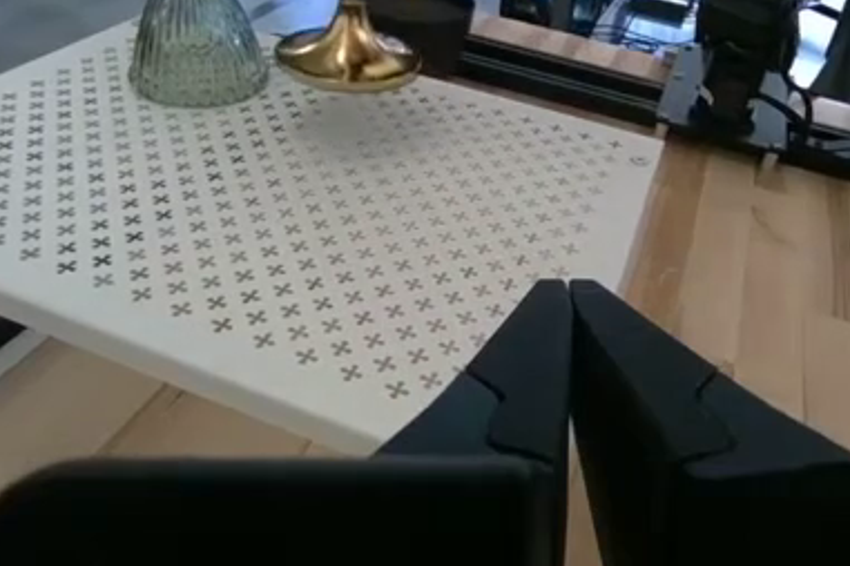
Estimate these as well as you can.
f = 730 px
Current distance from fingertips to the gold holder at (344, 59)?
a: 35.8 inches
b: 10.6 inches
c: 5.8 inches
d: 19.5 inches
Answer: b
